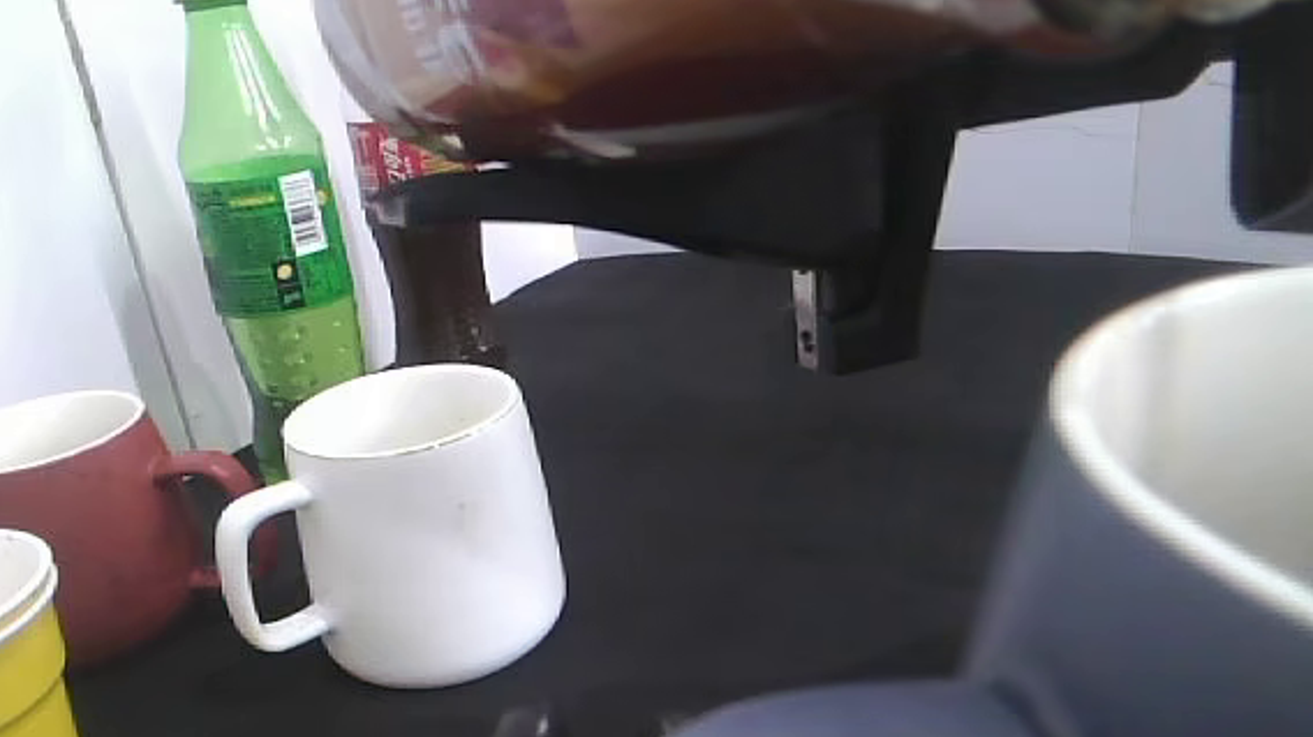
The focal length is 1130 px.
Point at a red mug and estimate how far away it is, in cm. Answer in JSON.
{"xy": [77, 470], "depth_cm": 39.9}
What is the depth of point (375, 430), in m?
0.42
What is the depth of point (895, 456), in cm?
49.3
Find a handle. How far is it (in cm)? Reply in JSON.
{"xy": [287, 495], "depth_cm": 36.5}
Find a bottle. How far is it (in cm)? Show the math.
Location: (253, 158)
Endpoints: (199, 233), (332, 202)
Apparent size = sqrt((332 - 199)^2 + (233 - 202)^2) = 137 px
True size: about 5.7 cm
Distance = focal length * true size / apparent size = 1130 * 5.7 / 137 = 47.0 cm
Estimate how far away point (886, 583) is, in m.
0.40
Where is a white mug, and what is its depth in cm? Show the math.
Location: (417, 493)
Endpoints: (221, 570), (547, 501)
Apparent size = sqrt((547 - 221)^2 + (570 - 501)^2) = 333 px
True size: about 11.0 cm
Distance = focal length * true size / apparent size = 1130 * 11.0 / 333 = 37.3 cm
